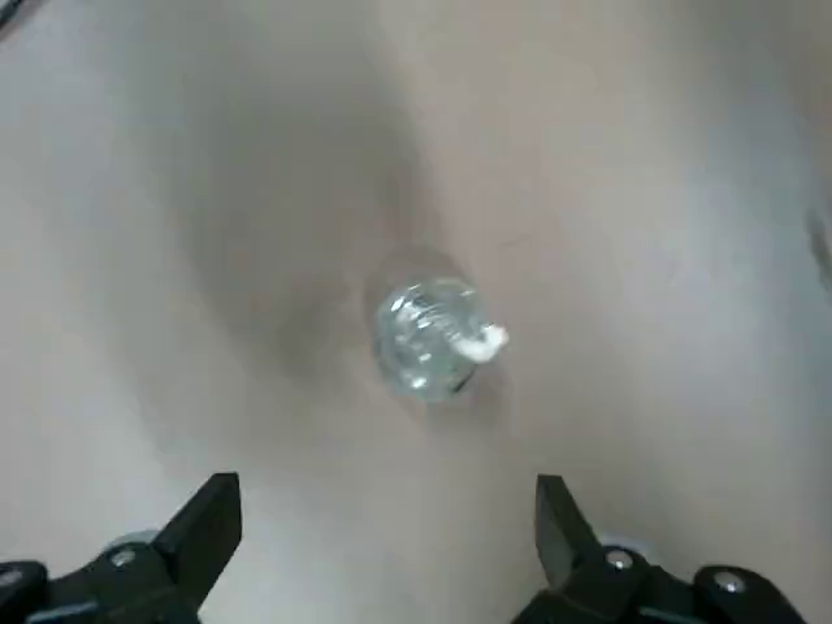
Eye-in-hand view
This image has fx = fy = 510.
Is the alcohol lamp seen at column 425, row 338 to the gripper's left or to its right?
I'm going with right.
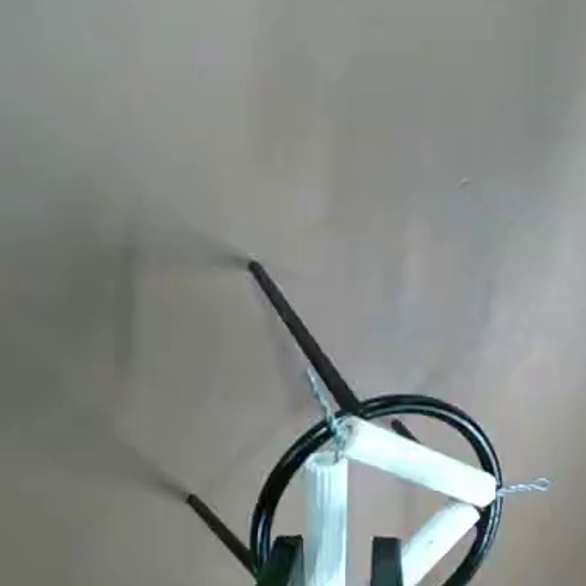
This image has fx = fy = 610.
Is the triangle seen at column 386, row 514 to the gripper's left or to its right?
I'm going with right.
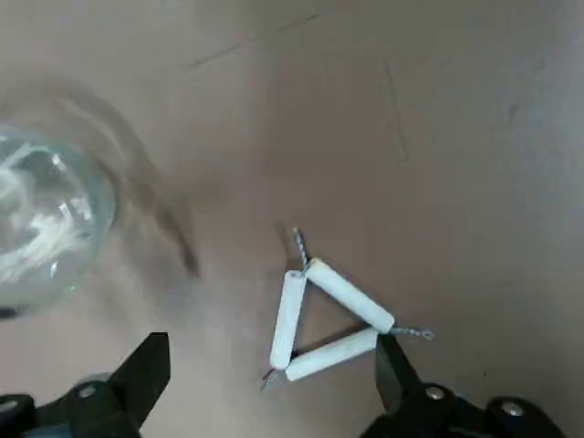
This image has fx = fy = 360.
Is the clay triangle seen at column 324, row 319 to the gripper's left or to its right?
I'm going with right.
